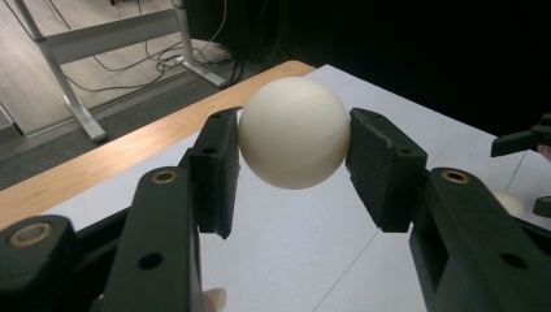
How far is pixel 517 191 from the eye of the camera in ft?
1.259

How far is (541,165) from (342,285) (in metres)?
0.379

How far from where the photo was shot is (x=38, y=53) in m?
2.147

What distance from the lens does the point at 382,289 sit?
0.925 ft

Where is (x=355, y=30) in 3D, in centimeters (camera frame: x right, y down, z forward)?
(37.3, -58.6, 130.8)

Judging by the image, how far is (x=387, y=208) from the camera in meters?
0.084

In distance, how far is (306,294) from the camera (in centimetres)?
27.5

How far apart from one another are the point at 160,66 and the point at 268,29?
34.30 inches

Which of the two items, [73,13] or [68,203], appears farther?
[73,13]

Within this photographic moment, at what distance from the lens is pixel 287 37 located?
5.089ft

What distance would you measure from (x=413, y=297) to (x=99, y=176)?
1.400 ft

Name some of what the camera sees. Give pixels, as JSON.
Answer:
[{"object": "white ball", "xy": [294, 131]}]

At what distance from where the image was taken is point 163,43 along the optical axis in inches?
92.23

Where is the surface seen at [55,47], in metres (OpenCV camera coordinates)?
(-1.122, -0.555, 1.424)

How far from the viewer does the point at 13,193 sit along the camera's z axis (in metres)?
0.370

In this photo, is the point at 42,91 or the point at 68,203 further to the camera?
the point at 42,91

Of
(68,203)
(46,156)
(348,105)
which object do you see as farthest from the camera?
(46,156)

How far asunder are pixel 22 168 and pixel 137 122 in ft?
1.752
